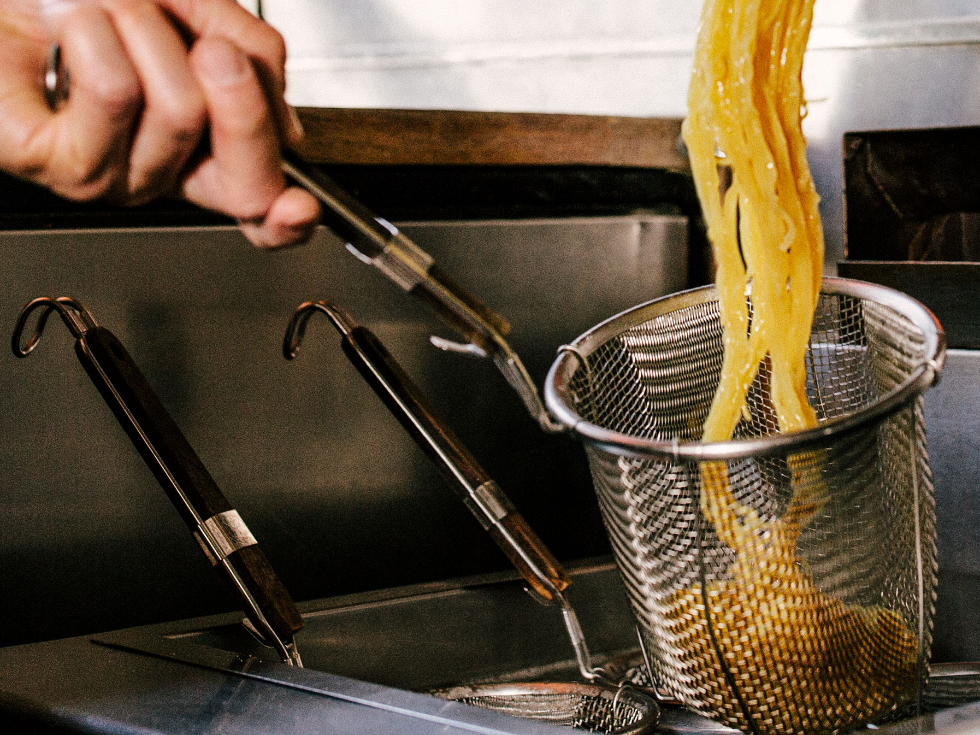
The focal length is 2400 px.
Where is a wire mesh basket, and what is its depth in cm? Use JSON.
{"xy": [769, 509], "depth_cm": 83.2}
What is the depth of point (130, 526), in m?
0.945
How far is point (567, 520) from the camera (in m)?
1.103
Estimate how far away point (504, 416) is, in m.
1.087
